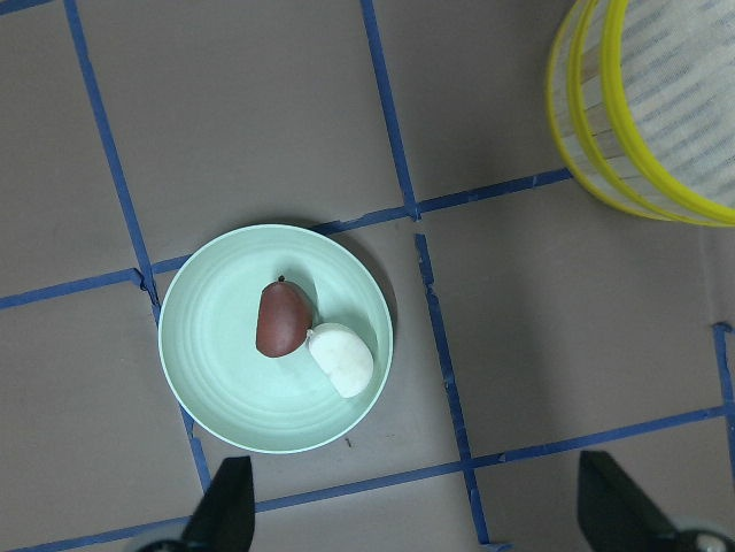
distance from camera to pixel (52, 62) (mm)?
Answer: about 449 millimeters
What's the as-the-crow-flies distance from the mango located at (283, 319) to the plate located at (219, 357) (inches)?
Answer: about 3.5 inches
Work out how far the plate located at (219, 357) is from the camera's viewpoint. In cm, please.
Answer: about 47.9 centimeters
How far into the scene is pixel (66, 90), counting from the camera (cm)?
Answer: about 45.2 centimeters
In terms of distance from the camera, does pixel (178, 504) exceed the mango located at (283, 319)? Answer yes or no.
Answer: yes
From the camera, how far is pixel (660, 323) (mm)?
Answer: about 471 millimeters
